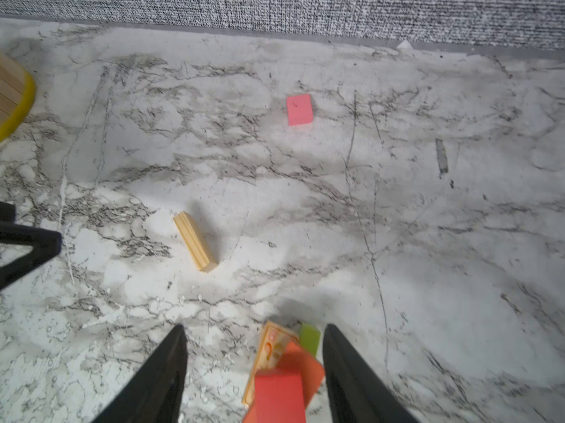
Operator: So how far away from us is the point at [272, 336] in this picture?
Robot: That's 0.201m.
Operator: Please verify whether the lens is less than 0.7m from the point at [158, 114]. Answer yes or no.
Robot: yes
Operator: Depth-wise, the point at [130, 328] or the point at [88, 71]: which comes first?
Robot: Looks like the point at [130, 328].
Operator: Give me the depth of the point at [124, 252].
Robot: The point at [124, 252] sits about 0.253m away.
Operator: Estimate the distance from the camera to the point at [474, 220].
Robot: Maybe 0.257m.
